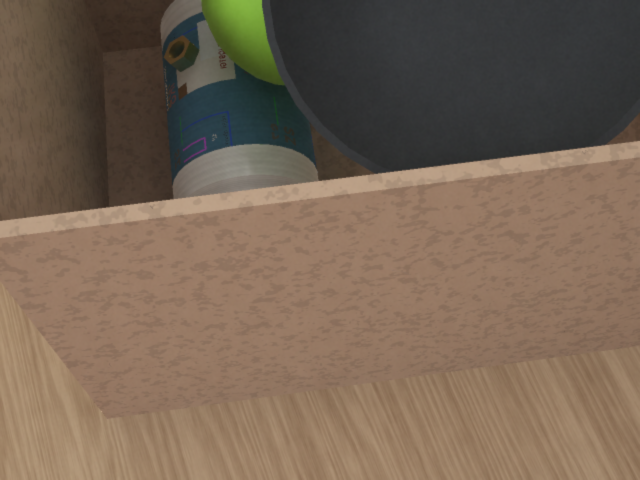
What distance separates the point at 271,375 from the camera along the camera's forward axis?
0.378 meters

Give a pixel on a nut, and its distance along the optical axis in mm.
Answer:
(181,53), 400 mm

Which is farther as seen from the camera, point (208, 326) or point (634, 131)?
point (634, 131)

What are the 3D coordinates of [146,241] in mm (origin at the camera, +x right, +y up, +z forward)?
(-49, 0, 261)

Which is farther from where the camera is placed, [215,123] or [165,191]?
[165,191]

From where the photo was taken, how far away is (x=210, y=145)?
1.261 feet

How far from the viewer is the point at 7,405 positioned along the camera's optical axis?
1.320 feet

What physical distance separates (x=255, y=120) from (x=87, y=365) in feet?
0.400

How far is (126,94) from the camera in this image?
0.472 metres

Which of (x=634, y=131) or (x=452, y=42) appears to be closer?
(x=452, y=42)

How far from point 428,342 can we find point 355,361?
31 mm

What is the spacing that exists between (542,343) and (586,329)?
0.063 ft

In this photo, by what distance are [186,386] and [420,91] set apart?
150 millimetres

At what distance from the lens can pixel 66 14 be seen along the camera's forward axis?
39.7 cm

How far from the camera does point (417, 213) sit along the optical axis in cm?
26.9

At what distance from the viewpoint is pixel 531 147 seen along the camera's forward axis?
0.316 m

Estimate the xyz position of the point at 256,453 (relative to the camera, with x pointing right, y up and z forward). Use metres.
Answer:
(-0.027, -0.090, 0.392)

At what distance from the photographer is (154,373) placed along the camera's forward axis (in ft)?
1.172
